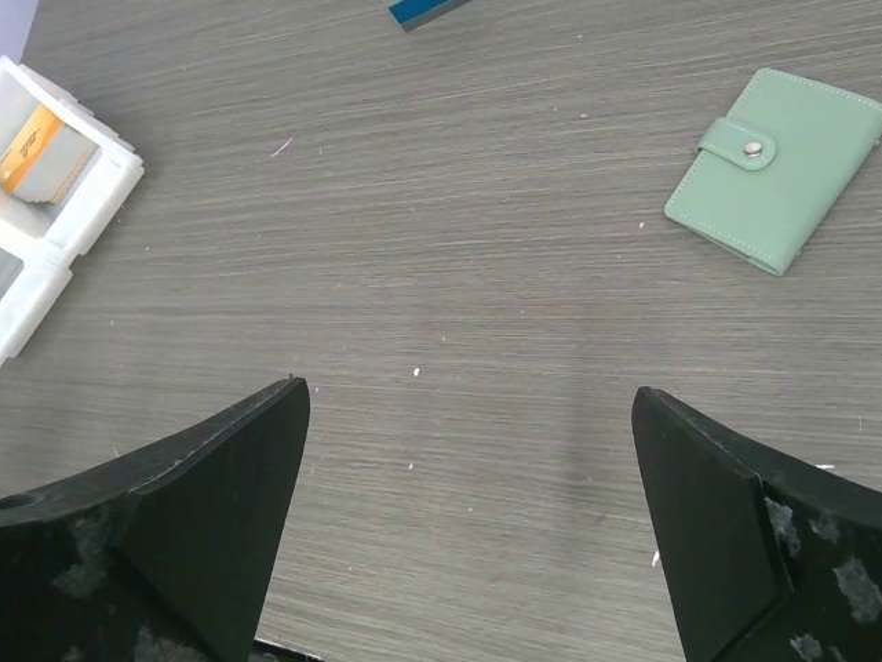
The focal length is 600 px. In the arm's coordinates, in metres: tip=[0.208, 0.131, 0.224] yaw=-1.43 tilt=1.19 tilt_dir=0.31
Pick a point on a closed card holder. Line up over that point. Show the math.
Closed card holder: at (777, 168)
Where the gripper would land: (619, 457)
Gap right in the picture ≈ 0.101 m
Gap up in the picture ≈ 0.154 m
Picture right, in the arm's axes = (cos(yaw), sin(yaw)) = (cos(-1.43), sin(-1.43)) = (0.140, -0.990)
Picture up, in the arm's axes = (-sin(yaw), cos(yaw)) = (0.990, 0.140)
Move = gap right · picture right + gap up · picture up = 0.101 · (0.140, -0.990) + 0.154 · (0.990, 0.140) = (0.167, -0.078) m
New position = tip + move = (0.208, 0.131) + (0.167, -0.078) = (0.375, 0.053) m
Distance to move = √(0.167² + (-0.078)²) = 0.184 m
Lined up before moving (within 0.02 m)? 0.184 ≥ 0.02, so no
